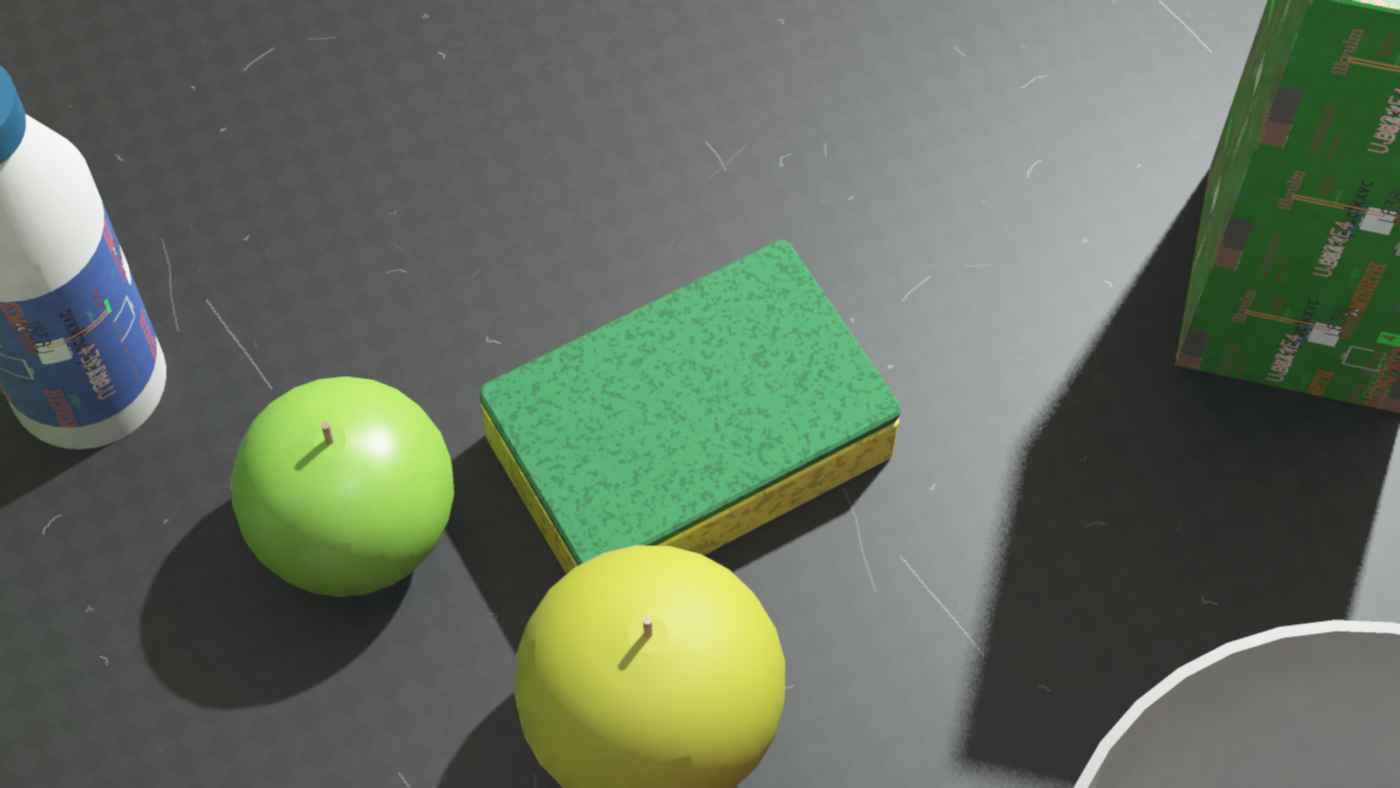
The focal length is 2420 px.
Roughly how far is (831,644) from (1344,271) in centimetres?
18.7

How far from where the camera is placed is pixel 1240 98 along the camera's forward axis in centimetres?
75.0

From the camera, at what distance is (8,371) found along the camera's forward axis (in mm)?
722

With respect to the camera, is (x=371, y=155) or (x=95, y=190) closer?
(x=95, y=190)

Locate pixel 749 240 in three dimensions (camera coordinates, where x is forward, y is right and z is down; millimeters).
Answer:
(799, 16, -51)

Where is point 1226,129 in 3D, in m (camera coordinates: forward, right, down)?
(0.777, 0.169, -0.085)

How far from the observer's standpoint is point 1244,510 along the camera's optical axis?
2.473ft

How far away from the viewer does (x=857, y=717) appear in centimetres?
72.2

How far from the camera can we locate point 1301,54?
62.6 centimetres

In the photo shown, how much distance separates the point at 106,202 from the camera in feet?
2.641

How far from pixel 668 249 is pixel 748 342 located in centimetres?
6.6

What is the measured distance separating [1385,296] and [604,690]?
25.9 centimetres

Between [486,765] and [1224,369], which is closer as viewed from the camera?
[486,765]

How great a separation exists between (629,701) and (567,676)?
1.9 centimetres

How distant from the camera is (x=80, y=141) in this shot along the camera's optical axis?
0.816m

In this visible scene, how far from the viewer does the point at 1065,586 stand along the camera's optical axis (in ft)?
2.433

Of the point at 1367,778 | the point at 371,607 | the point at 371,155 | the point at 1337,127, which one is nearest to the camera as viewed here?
the point at 1337,127

